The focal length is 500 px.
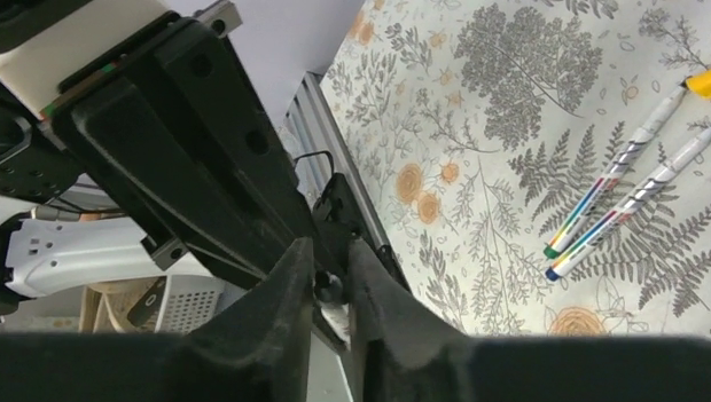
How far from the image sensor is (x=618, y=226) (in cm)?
31.2

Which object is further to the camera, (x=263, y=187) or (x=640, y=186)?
(x=640, y=186)

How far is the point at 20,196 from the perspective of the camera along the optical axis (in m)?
0.277

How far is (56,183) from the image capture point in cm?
27.0

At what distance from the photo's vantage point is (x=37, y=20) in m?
0.137

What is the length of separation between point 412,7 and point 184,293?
455 millimetres

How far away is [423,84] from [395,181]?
0.332 ft

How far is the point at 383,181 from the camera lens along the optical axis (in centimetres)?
52.4

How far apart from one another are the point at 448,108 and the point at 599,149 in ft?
0.509

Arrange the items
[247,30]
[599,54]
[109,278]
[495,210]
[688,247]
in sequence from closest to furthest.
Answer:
[688,247] < [599,54] < [495,210] < [109,278] < [247,30]

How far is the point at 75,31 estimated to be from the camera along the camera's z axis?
0.151m

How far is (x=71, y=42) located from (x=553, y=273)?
30.5 centimetres

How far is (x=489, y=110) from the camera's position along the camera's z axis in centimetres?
41.5

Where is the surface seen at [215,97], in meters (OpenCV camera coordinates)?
(-0.048, -0.035, 0.167)

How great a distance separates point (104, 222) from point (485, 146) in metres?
0.339

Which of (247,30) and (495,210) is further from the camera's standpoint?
(247,30)

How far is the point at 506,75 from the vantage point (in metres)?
0.406

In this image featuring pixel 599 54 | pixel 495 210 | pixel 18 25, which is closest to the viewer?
pixel 18 25

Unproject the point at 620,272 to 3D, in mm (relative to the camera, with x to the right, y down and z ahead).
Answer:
(160, 43, 307)

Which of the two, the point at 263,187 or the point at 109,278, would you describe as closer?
the point at 263,187

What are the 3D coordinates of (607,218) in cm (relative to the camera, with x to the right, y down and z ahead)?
(15.5, 1.0, 31.3)

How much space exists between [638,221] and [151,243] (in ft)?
0.896

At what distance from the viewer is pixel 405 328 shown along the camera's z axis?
81 mm
